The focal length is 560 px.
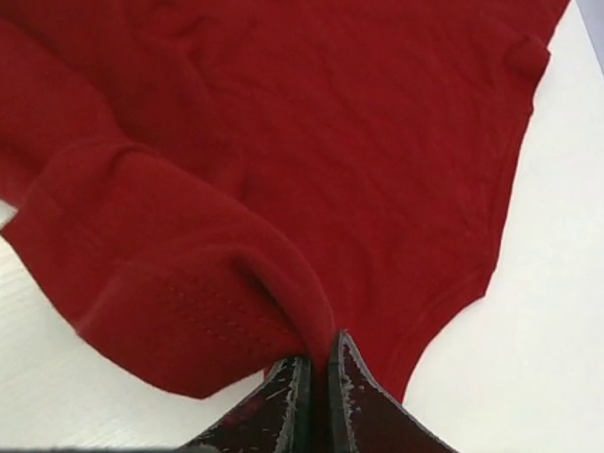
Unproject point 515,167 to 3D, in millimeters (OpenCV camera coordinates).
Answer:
(190, -53, 485)

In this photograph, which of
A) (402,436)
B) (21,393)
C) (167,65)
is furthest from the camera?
(167,65)

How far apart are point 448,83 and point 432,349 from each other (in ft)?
0.724

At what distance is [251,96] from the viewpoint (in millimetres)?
389

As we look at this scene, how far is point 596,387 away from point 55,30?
523mm

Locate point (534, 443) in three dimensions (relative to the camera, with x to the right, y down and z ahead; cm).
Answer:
(20.2, 18.9, 45.4)

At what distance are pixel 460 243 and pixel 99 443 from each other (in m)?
0.300

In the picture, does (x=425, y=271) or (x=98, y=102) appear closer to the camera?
(x=98, y=102)

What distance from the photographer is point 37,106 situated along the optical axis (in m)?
0.315

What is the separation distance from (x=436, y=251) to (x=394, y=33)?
17.9 cm

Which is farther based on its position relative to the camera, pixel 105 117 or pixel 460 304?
pixel 460 304

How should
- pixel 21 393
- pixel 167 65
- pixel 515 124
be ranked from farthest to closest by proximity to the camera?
pixel 515 124 > pixel 167 65 > pixel 21 393

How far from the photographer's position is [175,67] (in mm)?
368

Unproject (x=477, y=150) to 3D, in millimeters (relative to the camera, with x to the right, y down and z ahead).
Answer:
(150, -65, 469)

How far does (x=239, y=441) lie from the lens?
0.078m

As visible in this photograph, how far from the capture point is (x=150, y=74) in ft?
1.182

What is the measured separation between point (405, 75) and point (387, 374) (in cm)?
23.7

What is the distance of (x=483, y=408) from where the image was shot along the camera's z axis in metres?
0.437

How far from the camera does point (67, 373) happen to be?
31.9 centimetres

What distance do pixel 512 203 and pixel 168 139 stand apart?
0.985 feet

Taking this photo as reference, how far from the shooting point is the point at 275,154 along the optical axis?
1.284 ft

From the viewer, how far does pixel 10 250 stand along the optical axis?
0.318m
